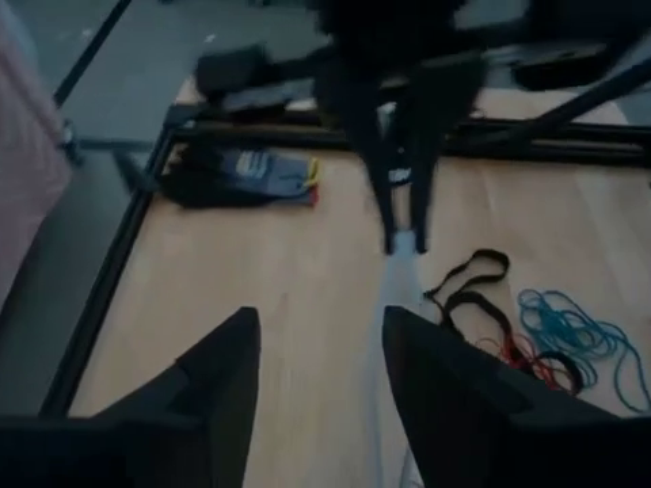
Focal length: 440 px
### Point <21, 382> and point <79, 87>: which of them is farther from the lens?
point <79, 87>

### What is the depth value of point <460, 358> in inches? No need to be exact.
around 3 inches

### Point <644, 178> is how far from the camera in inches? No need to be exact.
around 26 inches

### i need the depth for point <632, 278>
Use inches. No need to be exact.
around 22 inches

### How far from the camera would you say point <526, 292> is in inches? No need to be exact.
around 21 inches

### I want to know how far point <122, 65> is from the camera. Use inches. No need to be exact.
around 86 inches

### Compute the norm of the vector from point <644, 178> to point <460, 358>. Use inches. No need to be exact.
around 29 inches

